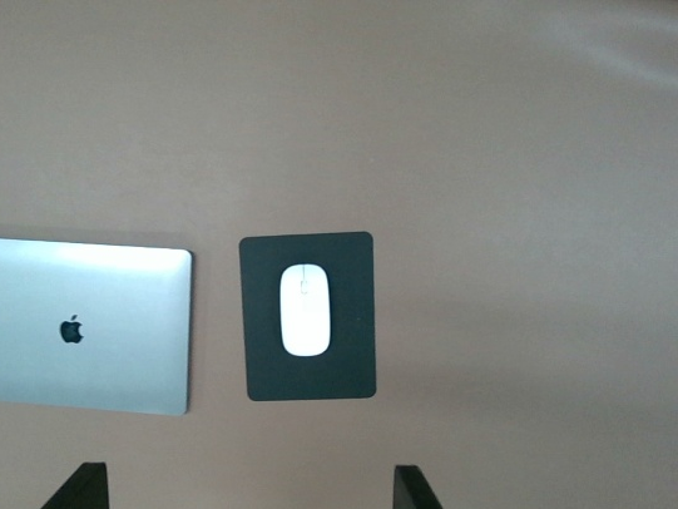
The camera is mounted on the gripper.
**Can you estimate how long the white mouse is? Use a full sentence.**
The estimated length of the white mouse is 11 centimetres.

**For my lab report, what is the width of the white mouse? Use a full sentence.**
Measured across, the white mouse comes to 6 centimetres.

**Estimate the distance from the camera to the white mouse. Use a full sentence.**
The distance between the lens and the white mouse is 59 centimetres.

